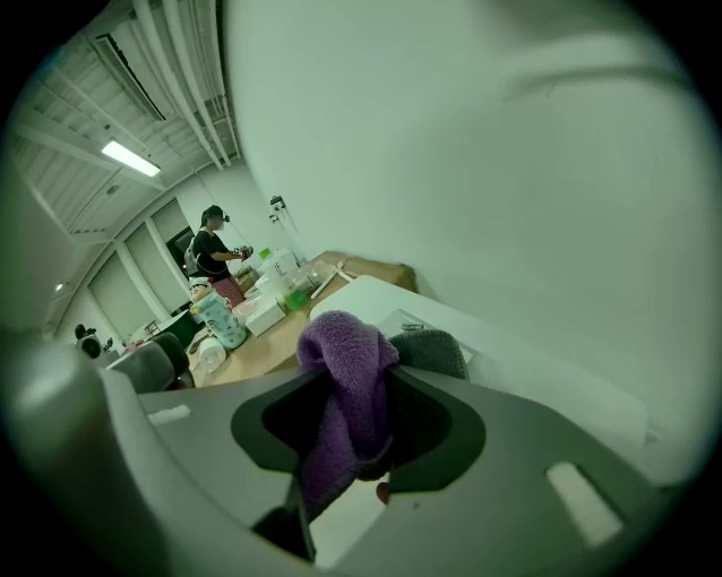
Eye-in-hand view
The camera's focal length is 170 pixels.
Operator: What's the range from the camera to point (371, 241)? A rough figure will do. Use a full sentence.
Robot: The distance from the camera to point (371, 241) is 487 millimetres.
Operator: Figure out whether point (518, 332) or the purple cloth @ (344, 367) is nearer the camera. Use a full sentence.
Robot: The purple cloth @ (344, 367) and point (518, 332) differ in depth, and the closer of them is the purple cloth @ (344, 367).
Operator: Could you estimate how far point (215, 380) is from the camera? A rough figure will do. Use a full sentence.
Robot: The depth of point (215, 380) is 328 millimetres.
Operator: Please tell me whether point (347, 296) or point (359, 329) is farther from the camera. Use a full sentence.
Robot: Of point (347, 296) and point (359, 329), the more distant from the viewpoint is point (347, 296).
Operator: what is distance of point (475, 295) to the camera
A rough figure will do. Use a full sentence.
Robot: In this image, the depth of point (475, 295) is roughly 286 millimetres.
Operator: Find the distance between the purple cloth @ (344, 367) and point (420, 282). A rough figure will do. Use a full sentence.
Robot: Between the purple cloth @ (344, 367) and point (420, 282), the distance is 376 millimetres.
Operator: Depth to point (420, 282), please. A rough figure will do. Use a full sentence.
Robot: The distance between the lens and point (420, 282) is 408 millimetres.
